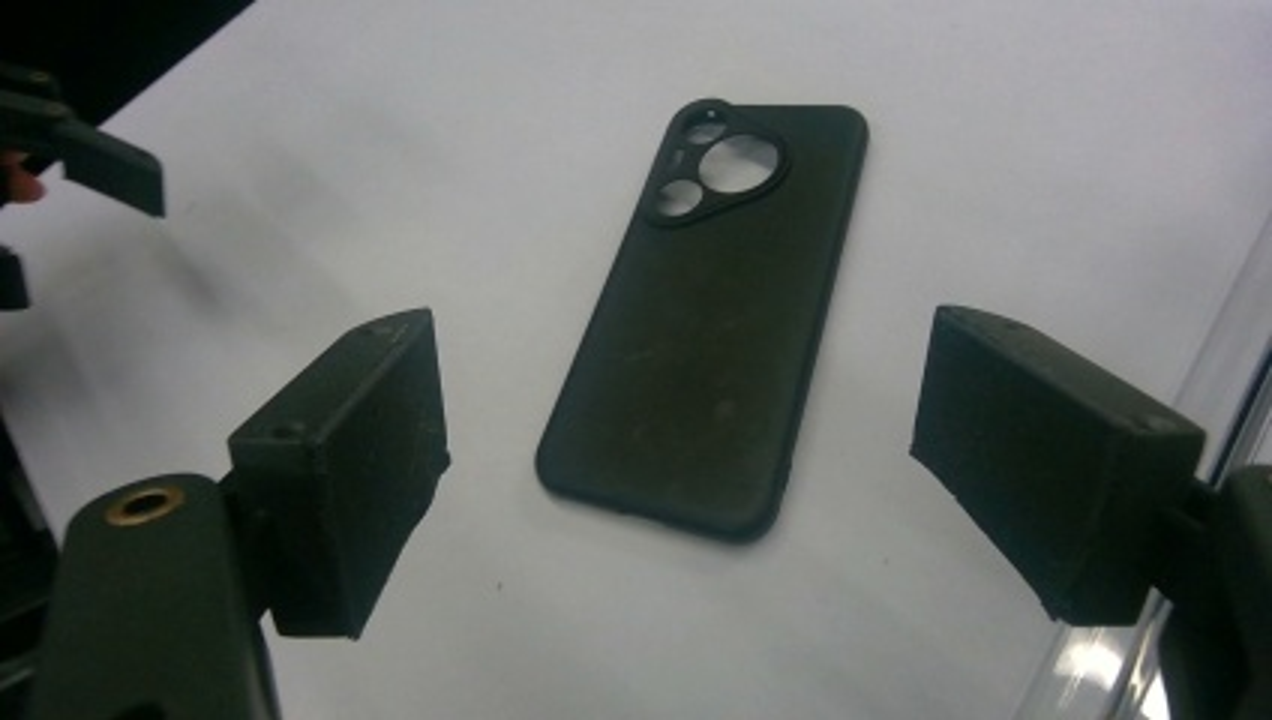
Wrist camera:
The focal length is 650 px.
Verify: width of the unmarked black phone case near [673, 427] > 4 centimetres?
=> Yes.
